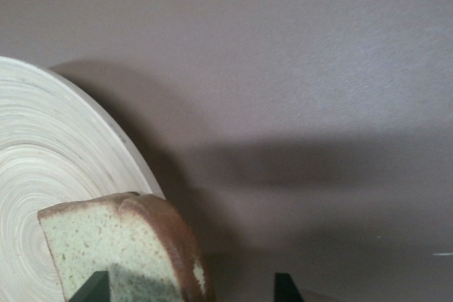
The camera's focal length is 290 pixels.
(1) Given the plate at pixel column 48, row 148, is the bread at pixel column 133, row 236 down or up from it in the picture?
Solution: down
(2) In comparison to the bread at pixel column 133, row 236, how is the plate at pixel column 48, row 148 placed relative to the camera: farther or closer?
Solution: farther
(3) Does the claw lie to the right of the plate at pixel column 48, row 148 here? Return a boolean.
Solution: true
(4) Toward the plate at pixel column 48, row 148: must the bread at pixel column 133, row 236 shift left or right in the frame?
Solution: left
